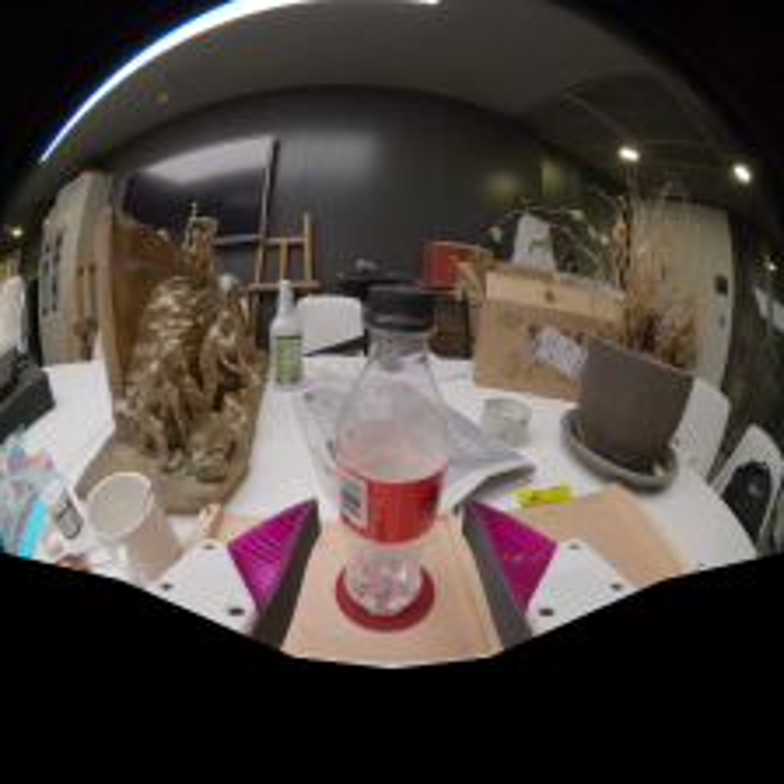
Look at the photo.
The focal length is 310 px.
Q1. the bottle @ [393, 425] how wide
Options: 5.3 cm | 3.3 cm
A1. 5.3 cm

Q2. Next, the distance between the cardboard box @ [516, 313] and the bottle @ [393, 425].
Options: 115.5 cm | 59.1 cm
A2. 59.1 cm

